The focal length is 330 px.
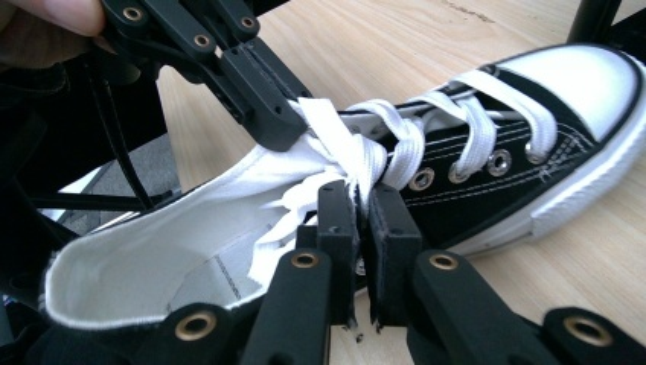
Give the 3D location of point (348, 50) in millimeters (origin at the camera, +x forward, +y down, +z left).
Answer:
(284, -113, -22)

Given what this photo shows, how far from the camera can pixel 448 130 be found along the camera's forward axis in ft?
0.423

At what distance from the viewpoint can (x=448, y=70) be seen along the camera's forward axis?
23.5 centimetres

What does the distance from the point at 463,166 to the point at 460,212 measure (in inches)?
0.70

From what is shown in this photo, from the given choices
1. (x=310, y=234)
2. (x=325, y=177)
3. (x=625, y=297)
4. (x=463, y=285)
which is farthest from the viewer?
(x=625, y=297)

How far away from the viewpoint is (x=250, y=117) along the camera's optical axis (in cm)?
12.8

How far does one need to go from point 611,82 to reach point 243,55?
0.481ft

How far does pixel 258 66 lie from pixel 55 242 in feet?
1.035

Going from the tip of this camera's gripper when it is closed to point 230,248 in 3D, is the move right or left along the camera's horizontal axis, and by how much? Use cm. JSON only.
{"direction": "left", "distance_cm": 4.4}

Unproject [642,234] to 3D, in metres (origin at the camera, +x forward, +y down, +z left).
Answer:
(0.140, 0.022, -0.136)

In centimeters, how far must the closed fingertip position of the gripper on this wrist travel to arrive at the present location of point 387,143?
3.1

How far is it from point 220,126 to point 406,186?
19.1cm

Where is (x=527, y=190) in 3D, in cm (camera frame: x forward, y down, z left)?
(12.5, 0.3, -7.8)

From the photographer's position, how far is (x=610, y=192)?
0.154m

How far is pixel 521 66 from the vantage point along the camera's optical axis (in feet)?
0.500

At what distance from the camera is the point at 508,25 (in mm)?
247

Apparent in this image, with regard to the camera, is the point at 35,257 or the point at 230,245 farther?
the point at 35,257

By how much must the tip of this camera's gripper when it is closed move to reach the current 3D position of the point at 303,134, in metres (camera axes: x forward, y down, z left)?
(0.002, -0.023, 0.015)

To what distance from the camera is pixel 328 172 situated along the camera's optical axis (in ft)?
0.353

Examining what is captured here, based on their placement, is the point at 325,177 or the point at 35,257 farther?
the point at 35,257

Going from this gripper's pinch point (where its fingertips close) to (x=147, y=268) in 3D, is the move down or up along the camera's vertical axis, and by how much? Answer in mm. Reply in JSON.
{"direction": "down", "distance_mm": 24}

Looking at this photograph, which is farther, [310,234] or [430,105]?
[430,105]

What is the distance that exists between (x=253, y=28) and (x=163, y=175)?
1.227 meters

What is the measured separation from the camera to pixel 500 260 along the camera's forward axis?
149 mm

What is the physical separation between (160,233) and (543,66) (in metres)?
0.176

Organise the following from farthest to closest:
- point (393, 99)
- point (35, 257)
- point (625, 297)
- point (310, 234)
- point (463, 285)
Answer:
point (35, 257), point (393, 99), point (625, 297), point (310, 234), point (463, 285)

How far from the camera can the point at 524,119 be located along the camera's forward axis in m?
0.126
